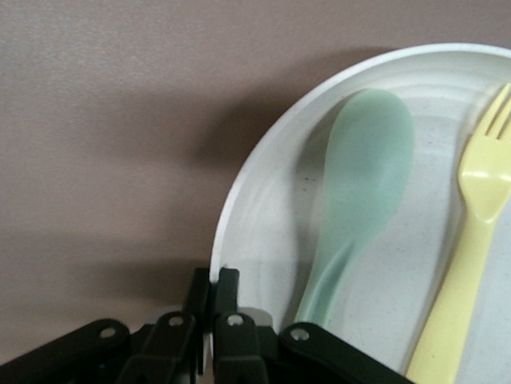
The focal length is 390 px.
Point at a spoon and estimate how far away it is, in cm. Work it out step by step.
Pixel: (369, 150)
Endpoints: (323, 203), (391, 215)
Size in pixels = sqrt((391 - 323)**2 + (215 - 203)**2) = 69 px
Real size ~ 3.1 cm
Distance = focal length * real size / size in pixels = 390 * 3.1 / 69 = 17.5 cm
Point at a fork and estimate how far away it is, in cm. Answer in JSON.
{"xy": [499, 142], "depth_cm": 18.2}
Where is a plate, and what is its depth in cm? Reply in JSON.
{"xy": [445, 82], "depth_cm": 17.5}
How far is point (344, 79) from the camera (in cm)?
16.2
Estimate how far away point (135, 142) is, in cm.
16.2
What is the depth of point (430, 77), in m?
0.173
